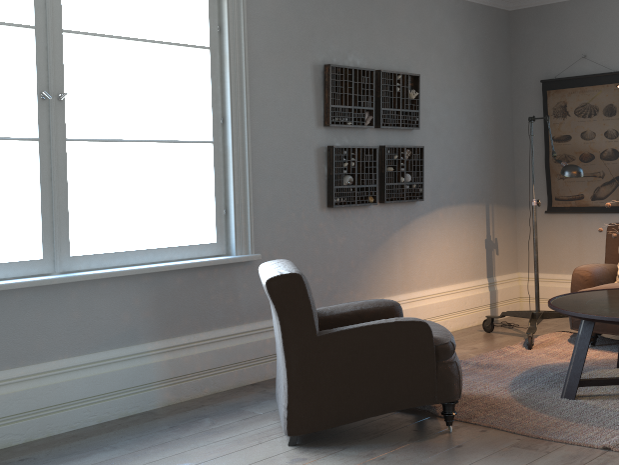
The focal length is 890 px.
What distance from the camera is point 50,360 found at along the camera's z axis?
14.7 ft

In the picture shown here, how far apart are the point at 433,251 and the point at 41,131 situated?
3359mm

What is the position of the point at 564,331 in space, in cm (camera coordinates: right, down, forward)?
(188, 73, 650)

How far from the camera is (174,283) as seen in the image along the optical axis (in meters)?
5.03

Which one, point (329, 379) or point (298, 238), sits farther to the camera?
point (298, 238)

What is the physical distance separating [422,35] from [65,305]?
3545 millimetres

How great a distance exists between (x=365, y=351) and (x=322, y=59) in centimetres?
250

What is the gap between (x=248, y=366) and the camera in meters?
5.41

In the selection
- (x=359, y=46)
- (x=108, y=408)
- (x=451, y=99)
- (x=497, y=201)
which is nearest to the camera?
(x=108, y=408)

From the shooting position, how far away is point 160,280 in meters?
4.96

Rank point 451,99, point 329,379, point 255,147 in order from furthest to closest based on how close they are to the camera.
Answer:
point 451,99 → point 255,147 → point 329,379

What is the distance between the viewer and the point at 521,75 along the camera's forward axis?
24.9 feet

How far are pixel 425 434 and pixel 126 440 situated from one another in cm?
142

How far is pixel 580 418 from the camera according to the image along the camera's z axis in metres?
4.29

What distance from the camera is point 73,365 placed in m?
4.56

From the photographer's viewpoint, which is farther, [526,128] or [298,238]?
[526,128]

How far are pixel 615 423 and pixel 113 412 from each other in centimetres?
252

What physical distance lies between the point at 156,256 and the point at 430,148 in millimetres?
2655

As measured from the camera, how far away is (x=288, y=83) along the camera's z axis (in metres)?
5.66

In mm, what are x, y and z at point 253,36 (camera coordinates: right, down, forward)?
(-349, -1210, 5434)

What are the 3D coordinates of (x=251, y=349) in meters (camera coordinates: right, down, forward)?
(-0.35, 0.70, 5.40)

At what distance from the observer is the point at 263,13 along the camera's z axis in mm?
5493

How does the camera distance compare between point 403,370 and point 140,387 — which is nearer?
point 403,370
